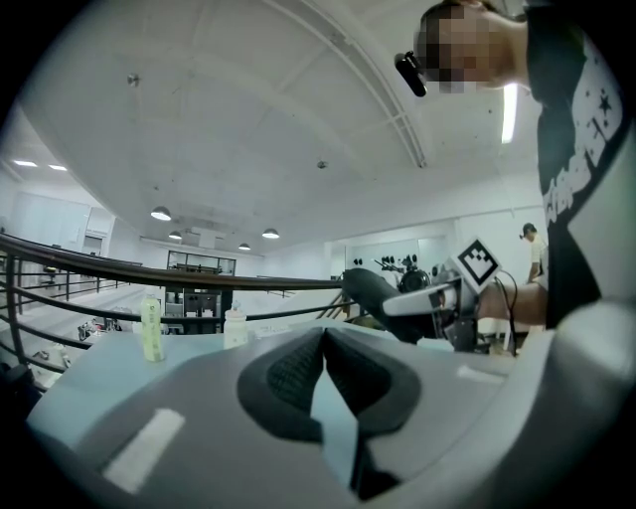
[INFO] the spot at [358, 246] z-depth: 6.01 metres
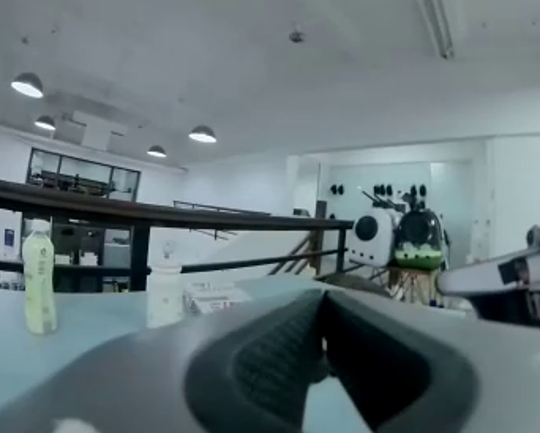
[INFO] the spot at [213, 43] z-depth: 3.40 metres
